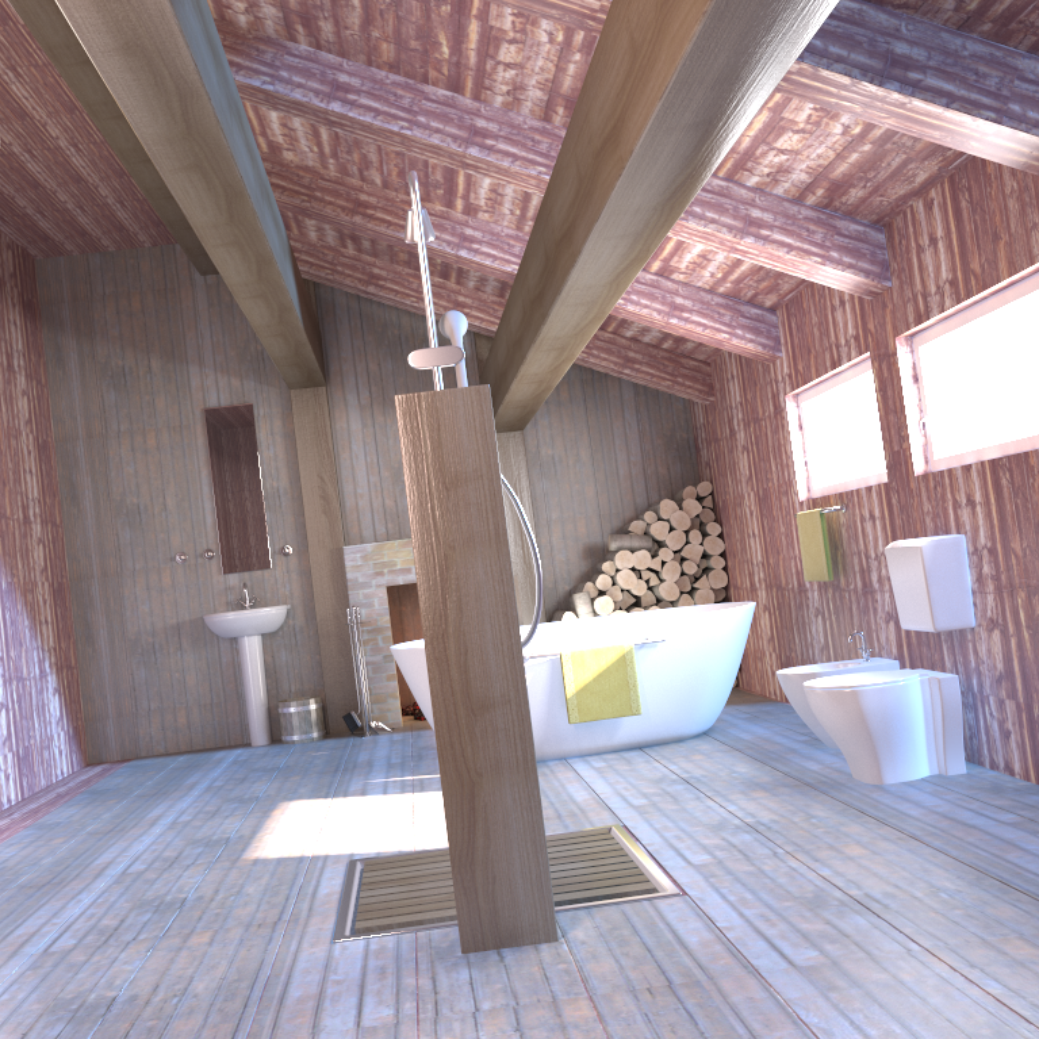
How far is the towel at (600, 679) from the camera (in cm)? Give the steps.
Endpoints: (564, 688), (637, 679)
True span: about 36.0 cm
Span in the image = sqrt((637 - 564)^2 + (688 - 679)^2) = 74 px
Focal length: about 1200 px
Distance = focal length * true span / span in the image = 1200 * 36.0 / 74 = 583.8 cm
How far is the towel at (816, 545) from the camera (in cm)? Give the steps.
Endpoints: (810, 509), (819, 581)
True span: about 36.6 cm
Span in the image = sqrt((819 - 810)^2 + (581 - 509)^2) = 73 px
Distance = focal length * true span / span in the image = 1200 * 36.6 / 73 = 601.6 cm
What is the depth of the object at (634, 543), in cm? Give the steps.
Endpoints: (607, 543), (654, 542)
True span: about 32.1 cm
Span in the image = sqrt((654 - 607)^2 + (543 - 542)^2) = 47 px
Distance = focal length * true span / span in the image = 1200 * 32.1 / 47 = 819.6 cm
